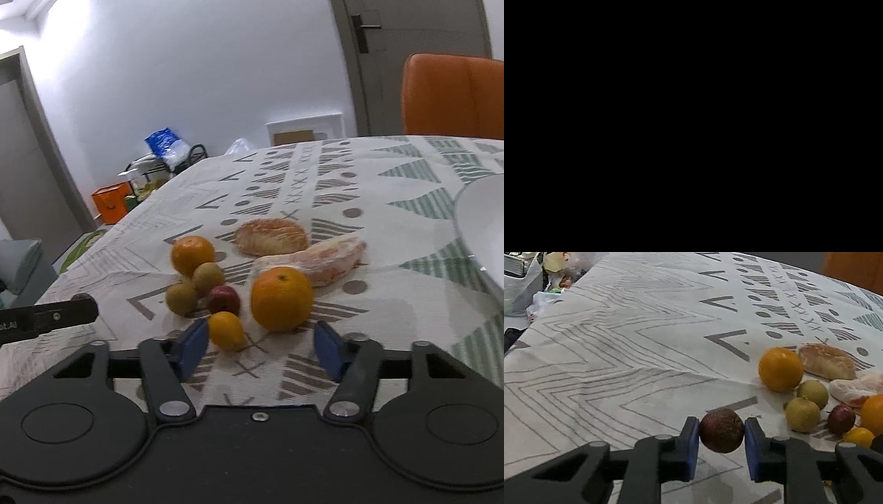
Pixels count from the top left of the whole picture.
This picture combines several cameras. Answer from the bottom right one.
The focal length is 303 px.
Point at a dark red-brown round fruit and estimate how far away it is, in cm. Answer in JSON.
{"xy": [721, 430], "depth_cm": 13.3}
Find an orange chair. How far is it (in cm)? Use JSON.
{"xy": [881, 257], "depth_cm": 81.0}
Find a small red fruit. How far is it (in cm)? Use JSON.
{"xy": [841, 419], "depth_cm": 22.1}
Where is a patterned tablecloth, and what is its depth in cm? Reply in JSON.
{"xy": [629, 334], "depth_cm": 25.9}
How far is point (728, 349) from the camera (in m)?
0.274
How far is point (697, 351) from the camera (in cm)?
26.3
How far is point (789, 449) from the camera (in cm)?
9.6
